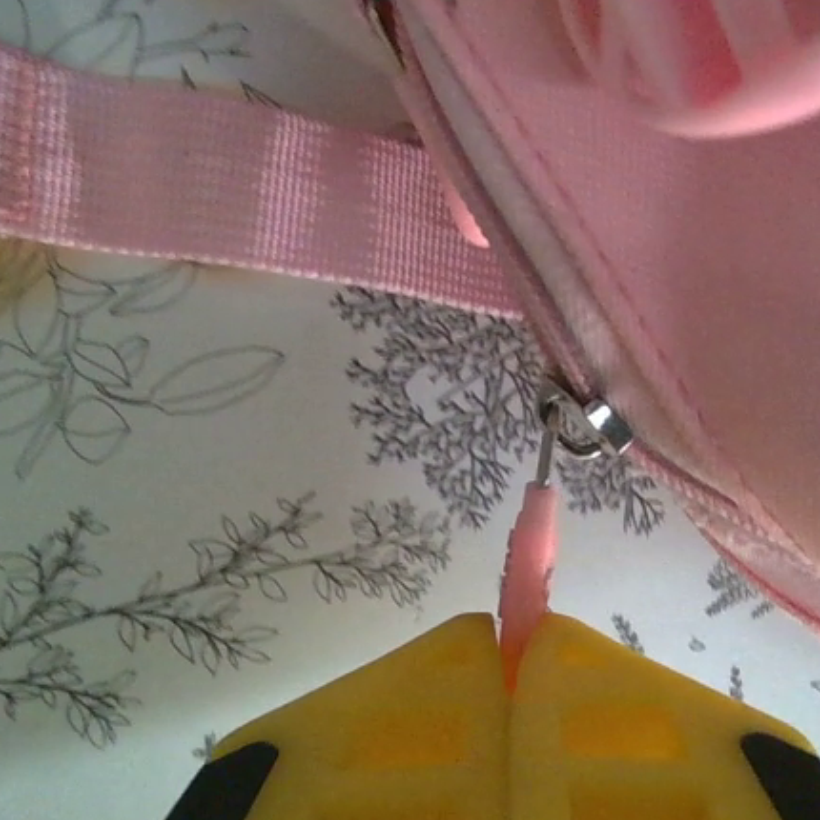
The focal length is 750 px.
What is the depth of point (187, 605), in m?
0.114
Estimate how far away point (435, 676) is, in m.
0.076
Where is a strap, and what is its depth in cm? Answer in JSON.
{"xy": [201, 184], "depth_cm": 11.5}
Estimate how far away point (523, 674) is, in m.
0.075
